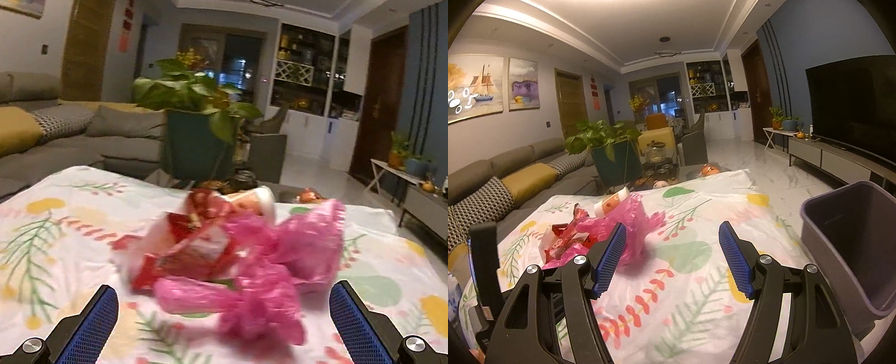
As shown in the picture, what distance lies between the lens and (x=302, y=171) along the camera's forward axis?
146.08 inches

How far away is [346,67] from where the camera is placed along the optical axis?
4.018m

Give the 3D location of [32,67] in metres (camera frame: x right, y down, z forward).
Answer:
(-1.584, -1.013, 1.844)

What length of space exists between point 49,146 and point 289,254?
66.54 inches

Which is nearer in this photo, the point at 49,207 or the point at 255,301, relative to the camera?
the point at 255,301

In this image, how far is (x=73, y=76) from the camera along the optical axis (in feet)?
8.399

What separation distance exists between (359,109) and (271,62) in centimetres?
169.7

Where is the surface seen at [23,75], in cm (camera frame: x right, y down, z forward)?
(-144.5, -82.7, 158.4)

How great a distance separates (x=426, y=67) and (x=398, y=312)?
326.4 centimetres

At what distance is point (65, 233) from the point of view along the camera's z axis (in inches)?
11.54

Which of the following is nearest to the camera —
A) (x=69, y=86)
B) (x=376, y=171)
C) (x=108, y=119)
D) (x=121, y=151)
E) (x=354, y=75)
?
(x=121, y=151)

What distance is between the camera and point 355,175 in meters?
3.986

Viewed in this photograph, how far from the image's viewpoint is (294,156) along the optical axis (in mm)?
4667

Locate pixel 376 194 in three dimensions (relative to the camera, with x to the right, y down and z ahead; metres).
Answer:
(1.827, 0.107, 3.066)

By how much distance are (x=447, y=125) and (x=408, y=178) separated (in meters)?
0.705

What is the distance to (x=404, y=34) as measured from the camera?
9.232 ft

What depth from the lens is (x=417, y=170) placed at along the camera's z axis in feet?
7.244

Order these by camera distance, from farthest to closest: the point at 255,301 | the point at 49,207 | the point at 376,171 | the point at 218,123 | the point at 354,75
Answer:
1. the point at 354,75
2. the point at 376,171
3. the point at 218,123
4. the point at 49,207
5. the point at 255,301

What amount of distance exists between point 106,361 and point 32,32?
2.550 metres

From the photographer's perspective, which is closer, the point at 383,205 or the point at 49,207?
the point at 49,207

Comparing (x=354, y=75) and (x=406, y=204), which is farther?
(x=354, y=75)

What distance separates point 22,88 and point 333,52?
466.0cm

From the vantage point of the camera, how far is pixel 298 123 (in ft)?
15.639
